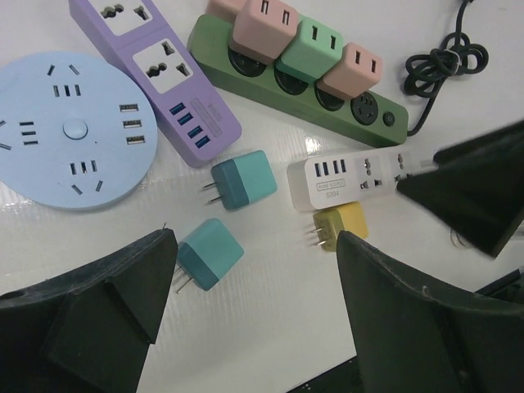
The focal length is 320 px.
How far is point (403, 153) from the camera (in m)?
0.35
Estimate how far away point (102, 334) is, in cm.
8.4
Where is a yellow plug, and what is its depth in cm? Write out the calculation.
Location: (346, 217)
Edge pixels: (318, 234), (365, 221)
Apparent size = √((365 − 318)² + (234 − 221)²) = 49 px
Physical size ≈ 5.0 cm
Depth = focal length × physical size ÷ apparent size = 320 × 5.0 ÷ 49 = 32.7 cm
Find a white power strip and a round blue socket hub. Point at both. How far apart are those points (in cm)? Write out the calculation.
White power strip: at (324, 182), depth ≈ 30.2 cm
Round blue socket hub: at (79, 133), depth ≈ 21.6 cm
Offset in the image plane ≈ 18.5 cm
Depth offset = 30.2 − 21.6 = 8.6 cm
Straight-line distance = √(offset in the image plane² + depth offset²) = √(18.5² + 8.6²) = 20.4 cm
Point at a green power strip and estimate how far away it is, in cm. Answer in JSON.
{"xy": [370, 119], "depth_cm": 33.4}
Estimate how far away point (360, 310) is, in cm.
10.8
